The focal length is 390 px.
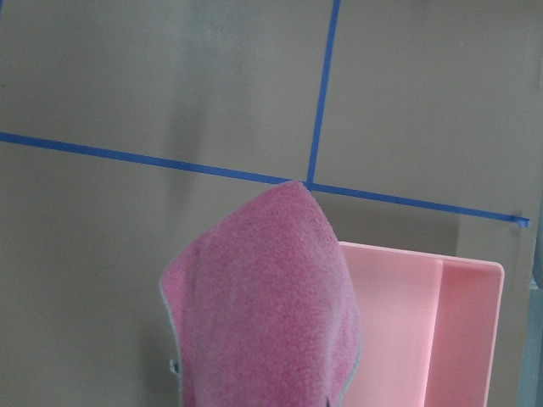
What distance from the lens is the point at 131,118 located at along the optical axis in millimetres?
477

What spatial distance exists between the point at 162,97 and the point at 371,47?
300 millimetres

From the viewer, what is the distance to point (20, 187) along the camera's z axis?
1.469 ft

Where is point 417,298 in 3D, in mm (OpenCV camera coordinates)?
(213, 141, 576)

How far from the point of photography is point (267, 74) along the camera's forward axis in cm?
52.0

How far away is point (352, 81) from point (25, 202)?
0.443 m

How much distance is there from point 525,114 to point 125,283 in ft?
2.135

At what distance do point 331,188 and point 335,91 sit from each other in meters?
0.136

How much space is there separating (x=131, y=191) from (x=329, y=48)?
1.070 feet

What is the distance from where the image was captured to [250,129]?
51.5 centimetres

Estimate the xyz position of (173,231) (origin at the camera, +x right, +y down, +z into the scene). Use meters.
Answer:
(-0.124, 0.036, 0.491)

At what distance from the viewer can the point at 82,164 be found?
464 mm

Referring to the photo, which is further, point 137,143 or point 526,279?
point 526,279

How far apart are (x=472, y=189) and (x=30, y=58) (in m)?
0.623

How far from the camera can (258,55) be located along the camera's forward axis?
51.7 cm

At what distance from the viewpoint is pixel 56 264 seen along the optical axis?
45.8 cm

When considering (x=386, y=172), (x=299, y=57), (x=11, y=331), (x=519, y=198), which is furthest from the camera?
(x=519, y=198)

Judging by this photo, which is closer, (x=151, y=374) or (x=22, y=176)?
(x=22, y=176)

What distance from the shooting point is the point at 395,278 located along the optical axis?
1.862ft

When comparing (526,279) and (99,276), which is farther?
(526,279)

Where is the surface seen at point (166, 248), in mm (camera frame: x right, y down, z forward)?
(-132, 57, 489)

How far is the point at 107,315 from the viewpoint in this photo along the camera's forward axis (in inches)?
18.59

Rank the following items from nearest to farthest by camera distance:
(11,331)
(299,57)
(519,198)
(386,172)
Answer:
1. (11,331)
2. (299,57)
3. (386,172)
4. (519,198)
